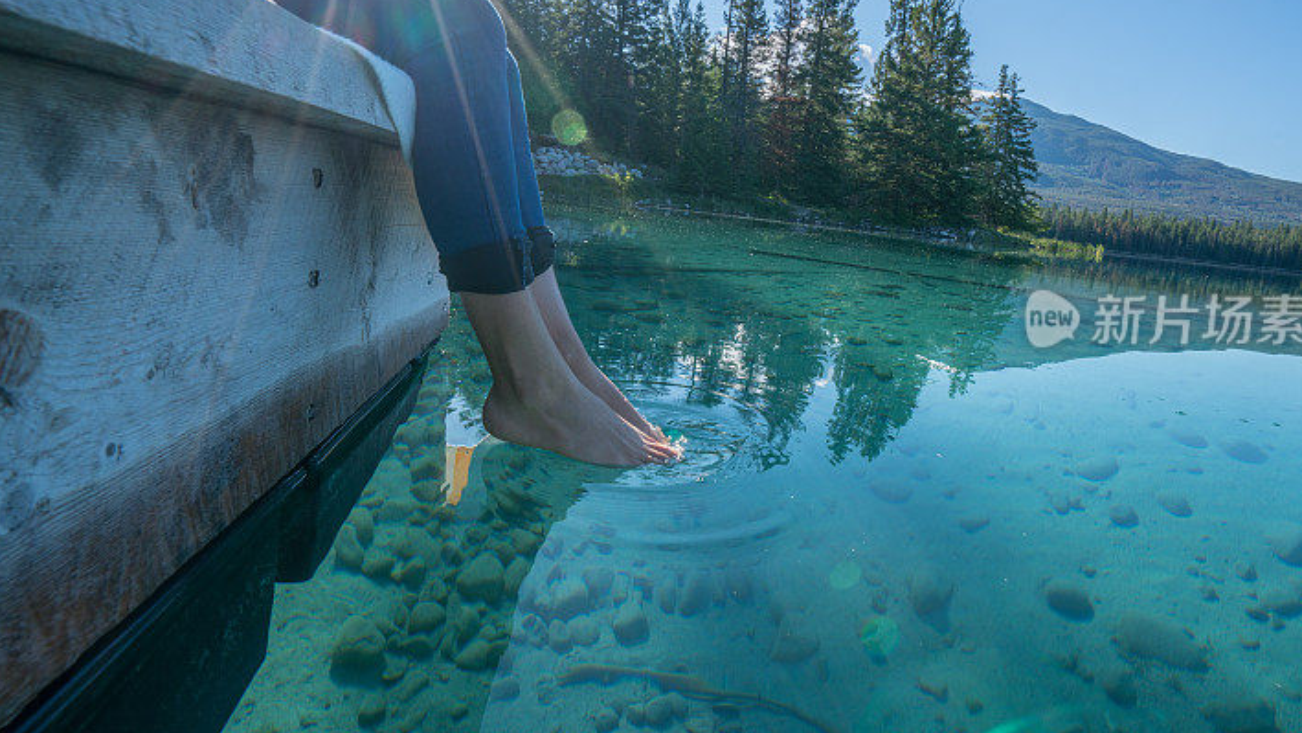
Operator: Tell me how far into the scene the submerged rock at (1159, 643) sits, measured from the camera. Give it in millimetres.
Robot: ~2294 millimetres.
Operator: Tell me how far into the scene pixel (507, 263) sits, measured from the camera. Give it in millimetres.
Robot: ~2789 millimetres.
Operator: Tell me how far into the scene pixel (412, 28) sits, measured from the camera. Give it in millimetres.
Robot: ~2885 millimetres.
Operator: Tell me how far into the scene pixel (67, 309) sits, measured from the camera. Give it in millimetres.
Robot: ~1646 millimetres.
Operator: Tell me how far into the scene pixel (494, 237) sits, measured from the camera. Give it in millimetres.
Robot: ~2754 millimetres.
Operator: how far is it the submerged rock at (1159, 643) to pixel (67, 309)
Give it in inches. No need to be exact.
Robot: ~120 inches.
